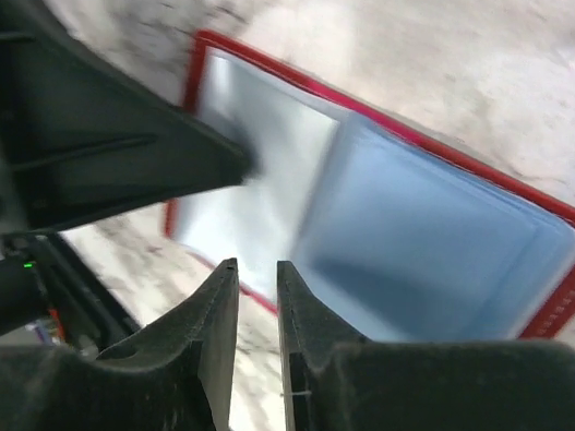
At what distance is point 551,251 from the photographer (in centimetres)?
11.1

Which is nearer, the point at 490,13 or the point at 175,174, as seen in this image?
the point at 490,13

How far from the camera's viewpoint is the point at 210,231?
20.5 cm

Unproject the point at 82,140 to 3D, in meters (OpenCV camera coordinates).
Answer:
(-0.071, -0.026, 0.144)

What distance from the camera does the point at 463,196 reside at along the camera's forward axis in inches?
4.64

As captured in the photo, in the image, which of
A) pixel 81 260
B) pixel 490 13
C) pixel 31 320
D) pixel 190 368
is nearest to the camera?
pixel 190 368

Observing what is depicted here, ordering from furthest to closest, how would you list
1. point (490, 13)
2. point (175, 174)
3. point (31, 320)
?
point (31, 320) → point (175, 174) → point (490, 13)

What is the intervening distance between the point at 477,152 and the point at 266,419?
0.185m

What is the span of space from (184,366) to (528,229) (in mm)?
93

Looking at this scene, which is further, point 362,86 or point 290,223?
point 290,223

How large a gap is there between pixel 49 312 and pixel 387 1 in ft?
1.271

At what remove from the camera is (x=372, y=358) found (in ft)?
0.109

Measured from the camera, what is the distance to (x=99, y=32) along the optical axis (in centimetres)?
21.9

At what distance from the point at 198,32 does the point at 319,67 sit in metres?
0.062

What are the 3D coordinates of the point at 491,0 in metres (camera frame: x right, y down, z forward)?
(0.052, -0.054, 0.108)

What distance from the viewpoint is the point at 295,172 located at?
0.166 metres

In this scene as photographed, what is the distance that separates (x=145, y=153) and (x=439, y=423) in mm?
142

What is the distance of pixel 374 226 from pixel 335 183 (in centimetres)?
2.1

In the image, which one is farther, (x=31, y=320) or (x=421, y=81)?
(x=31, y=320)

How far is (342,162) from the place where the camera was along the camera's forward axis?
0.147 m

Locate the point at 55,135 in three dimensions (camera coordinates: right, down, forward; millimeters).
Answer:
(-78, -27, 141)

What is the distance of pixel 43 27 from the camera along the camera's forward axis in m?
0.123

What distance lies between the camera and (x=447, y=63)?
119 mm
